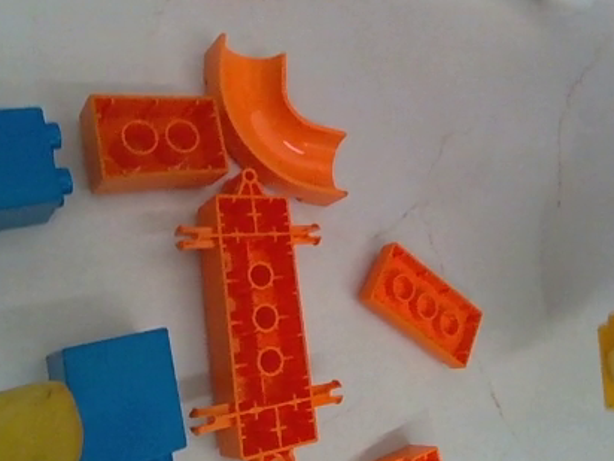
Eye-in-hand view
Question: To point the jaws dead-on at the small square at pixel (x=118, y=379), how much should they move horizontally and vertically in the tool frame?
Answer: left by 7.6cm, down by 5.6cm

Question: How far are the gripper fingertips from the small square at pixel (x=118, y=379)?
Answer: 11.5cm

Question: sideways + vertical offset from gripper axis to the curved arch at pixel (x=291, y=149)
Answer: left by 3.3cm, down by 2.4cm

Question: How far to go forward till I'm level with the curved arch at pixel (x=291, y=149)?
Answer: 17.5cm

